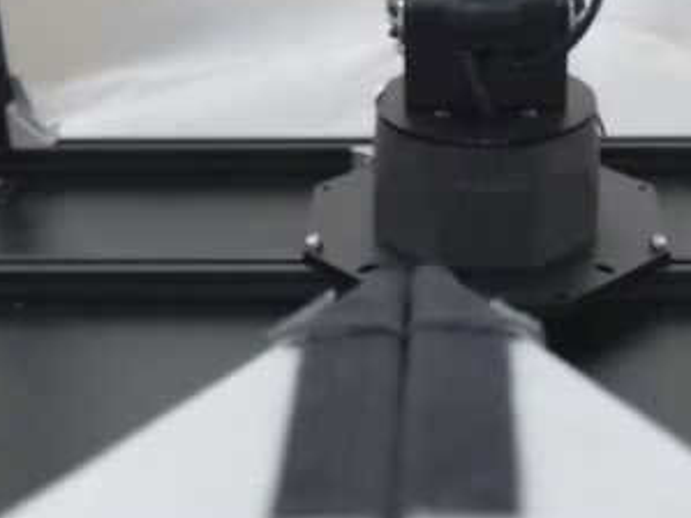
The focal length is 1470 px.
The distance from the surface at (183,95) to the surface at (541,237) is 14 inches.
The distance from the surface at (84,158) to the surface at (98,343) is 9 inches.
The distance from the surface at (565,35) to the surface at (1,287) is 14 inches.
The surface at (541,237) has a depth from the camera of 28 inches.
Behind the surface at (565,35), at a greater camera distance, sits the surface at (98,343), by 5 inches.
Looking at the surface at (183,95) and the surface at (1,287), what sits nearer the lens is the surface at (1,287).
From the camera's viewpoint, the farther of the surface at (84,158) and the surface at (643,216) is the surface at (84,158).
